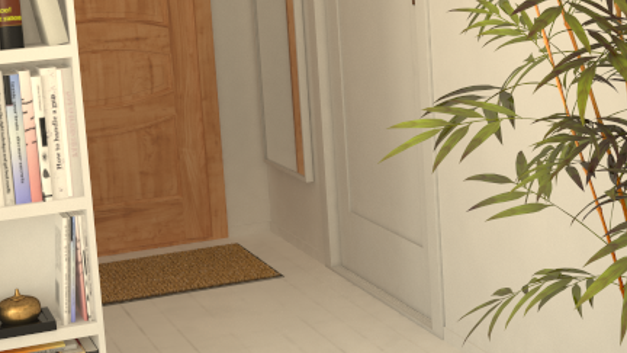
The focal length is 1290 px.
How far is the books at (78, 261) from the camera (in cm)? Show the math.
Edges: (77, 213), (83, 320)
Physical span ~ 26.0 cm
Span in pixels = sqrt((83 - 77)**2 + (320 - 213)**2) = 107 px
Depth = focal length * physical span / span in pixels = 1290 * 26.0 / 107 = 313.5 cm
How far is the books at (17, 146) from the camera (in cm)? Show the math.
Edges: (10, 73), (23, 203)
Physical span ~ 30.5 cm
Span in pixels = sqrt((23 - 10)**2 + (203 - 73)**2) = 131 px
Depth = focal length * physical span / span in pixels = 1290 * 30.5 / 131 = 300.3 cm
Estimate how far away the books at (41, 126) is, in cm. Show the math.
Edges: (35, 70), (48, 199)
Physical span ~ 30.7 cm
Span in pixels = sqrt((48 - 35)**2 + (199 - 70)**2) = 130 px
Depth = focal length * physical span / span in pixels = 1290 * 30.7 / 130 = 304.6 cm
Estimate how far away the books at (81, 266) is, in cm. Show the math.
Edges: (76, 213), (85, 320)
Physical span ~ 25.8 cm
Span in pixels = sqrt((85 - 76)**2 + (320 - 213)**2) = 107 px
Depth = focal length * physical span / span in pixels = 1290 * 25.8 / 107 = 311.0 cm
